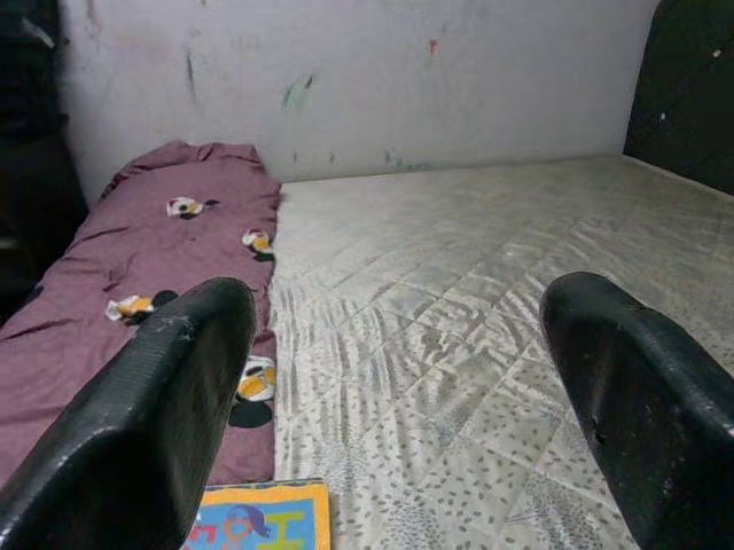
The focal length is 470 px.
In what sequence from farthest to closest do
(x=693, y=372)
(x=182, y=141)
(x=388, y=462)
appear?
1. (x=182, y=141)
2. (x=388, y=462)
3. (x=693, y=372)

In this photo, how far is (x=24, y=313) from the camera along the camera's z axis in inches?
32.46

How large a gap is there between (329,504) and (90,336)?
0.502m

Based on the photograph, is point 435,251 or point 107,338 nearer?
point 107,338

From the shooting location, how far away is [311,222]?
1.152 m

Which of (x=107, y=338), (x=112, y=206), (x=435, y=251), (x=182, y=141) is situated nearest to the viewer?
(x=107, y=338)

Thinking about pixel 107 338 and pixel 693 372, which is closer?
pixel 693 372

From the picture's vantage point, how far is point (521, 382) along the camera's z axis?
637 mm

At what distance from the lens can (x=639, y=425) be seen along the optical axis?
69mm

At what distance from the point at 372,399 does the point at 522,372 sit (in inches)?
8.43

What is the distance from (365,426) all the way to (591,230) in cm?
76.6

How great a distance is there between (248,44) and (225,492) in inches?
47.17

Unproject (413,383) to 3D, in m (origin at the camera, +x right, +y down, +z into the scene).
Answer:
(0.058, 0.150, 0.642)

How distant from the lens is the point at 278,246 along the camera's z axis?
1.038 meters

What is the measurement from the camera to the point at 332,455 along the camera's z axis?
543 mm

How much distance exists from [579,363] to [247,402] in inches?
22.20

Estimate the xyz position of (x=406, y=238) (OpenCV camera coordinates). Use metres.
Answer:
(0.079, -0.078, 1.054)

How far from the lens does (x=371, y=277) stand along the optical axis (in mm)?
904

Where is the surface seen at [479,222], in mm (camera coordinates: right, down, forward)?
(260, -121, 1122)

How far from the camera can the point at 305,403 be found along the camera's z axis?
24.29 inches

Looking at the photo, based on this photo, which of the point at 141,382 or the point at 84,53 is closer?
the point at 141,382

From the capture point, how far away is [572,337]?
0.284 feet

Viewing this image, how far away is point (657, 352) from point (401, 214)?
1127 mm
